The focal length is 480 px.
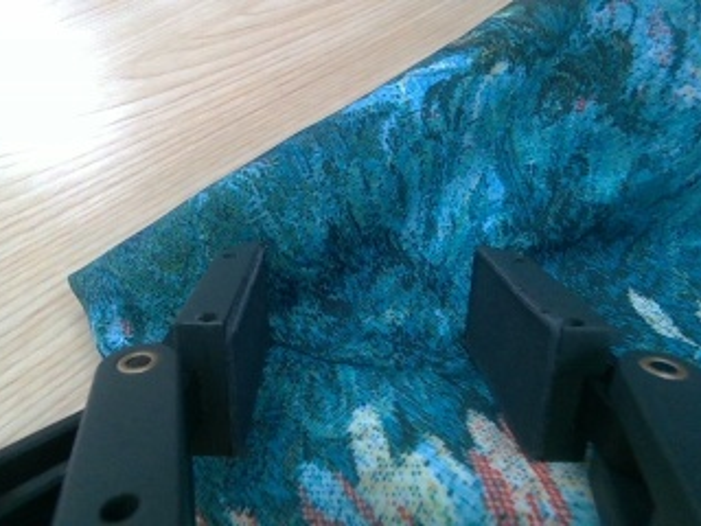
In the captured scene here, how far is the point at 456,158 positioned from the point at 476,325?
0.045m

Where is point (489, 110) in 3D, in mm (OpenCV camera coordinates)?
(36, -40, 127)

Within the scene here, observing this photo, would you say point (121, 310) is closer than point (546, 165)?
Yes

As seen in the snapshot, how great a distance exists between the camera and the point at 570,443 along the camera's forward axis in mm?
76

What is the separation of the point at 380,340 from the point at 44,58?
0.155 meters

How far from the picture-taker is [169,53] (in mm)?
165

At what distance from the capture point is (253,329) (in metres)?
0.084

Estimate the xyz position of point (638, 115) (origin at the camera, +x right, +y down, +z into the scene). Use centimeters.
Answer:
(8.0, -4.1, 13.5)

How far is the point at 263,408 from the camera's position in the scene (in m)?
0.088

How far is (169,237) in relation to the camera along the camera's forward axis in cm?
9.5

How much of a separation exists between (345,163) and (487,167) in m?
0.035

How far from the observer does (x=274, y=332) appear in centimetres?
9.8

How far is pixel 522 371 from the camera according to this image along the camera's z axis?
0.264 feet

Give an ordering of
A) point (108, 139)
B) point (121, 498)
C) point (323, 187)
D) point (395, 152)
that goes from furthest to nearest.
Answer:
point (108, 139), point (395, 152), point (323, 187), point (121, 498)

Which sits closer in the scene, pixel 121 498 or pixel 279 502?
pixel 121 498

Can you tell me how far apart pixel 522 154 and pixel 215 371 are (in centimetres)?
9.7

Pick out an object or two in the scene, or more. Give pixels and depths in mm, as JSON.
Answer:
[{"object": "cloth", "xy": [539, 165], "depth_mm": 123}]

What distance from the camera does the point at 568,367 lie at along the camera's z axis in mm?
73
